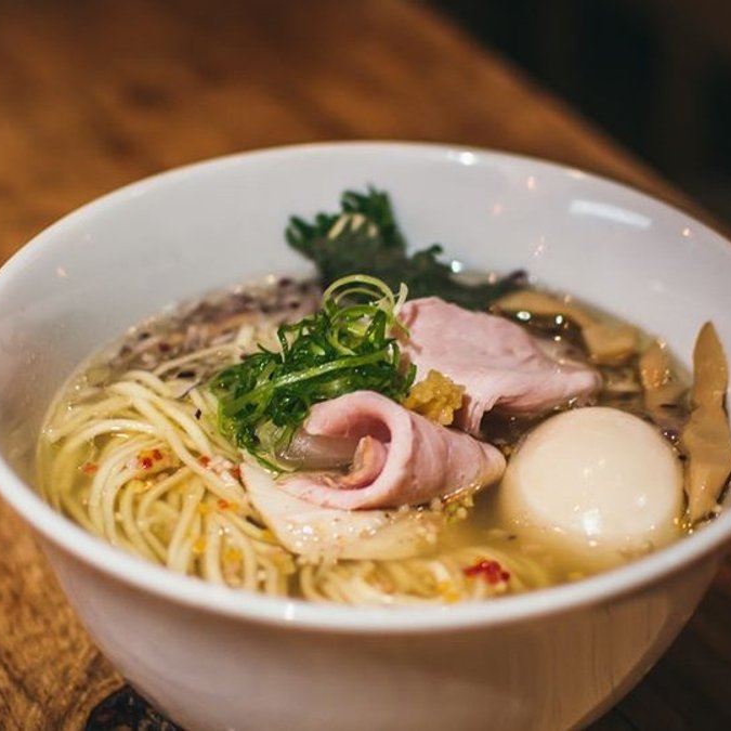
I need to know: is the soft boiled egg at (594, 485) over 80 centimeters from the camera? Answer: Nope.
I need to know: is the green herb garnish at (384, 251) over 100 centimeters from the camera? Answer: Nope.
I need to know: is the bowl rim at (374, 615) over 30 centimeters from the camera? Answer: Yep.
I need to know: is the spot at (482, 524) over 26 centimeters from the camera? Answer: Yep.
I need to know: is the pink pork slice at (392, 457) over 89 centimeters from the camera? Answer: Nope.
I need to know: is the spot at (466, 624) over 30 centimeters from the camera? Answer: Yep.
